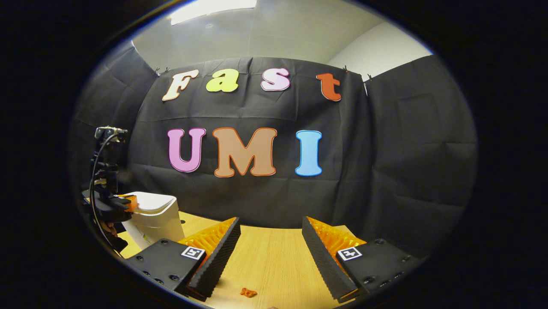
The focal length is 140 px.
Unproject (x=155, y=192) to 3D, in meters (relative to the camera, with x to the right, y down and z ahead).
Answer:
(-0.805, 0.198, 0.729)

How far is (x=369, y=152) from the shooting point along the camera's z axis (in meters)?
0.700

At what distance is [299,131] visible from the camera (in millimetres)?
720

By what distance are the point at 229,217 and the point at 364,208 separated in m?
0.820

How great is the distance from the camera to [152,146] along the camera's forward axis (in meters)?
0.691

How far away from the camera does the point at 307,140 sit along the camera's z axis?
71.5cm

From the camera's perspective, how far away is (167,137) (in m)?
0.721

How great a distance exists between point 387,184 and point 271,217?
0.684 metres

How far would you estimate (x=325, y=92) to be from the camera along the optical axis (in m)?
0.740

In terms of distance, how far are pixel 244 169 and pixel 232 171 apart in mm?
63

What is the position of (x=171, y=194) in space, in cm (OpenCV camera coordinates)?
(-64.0, 19.2, 73.5)

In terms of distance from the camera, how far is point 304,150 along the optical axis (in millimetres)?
713

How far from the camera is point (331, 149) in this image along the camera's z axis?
71.0 cm

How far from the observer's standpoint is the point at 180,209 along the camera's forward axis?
0.747 m

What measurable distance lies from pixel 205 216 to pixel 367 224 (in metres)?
1.007

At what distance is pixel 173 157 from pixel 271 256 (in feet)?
2.646

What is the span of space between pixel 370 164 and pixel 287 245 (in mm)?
689

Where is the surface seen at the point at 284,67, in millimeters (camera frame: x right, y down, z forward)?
(100, -797, 754)
